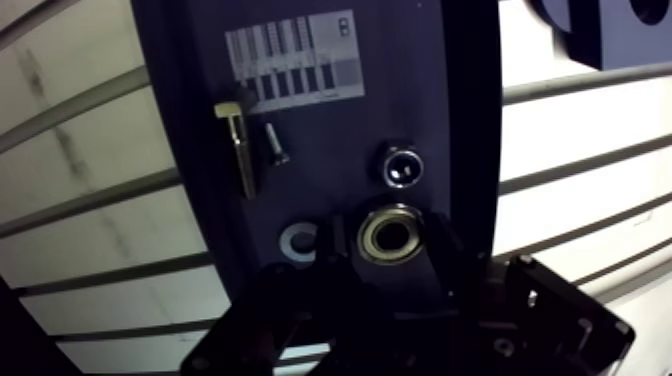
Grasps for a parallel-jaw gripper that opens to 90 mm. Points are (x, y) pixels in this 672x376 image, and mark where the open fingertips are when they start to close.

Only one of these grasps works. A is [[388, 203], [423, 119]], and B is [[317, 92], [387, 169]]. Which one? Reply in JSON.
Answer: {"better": "A", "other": "finger_hits_object"}

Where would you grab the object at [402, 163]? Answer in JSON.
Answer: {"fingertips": [[356, 183], [439, 139]]}

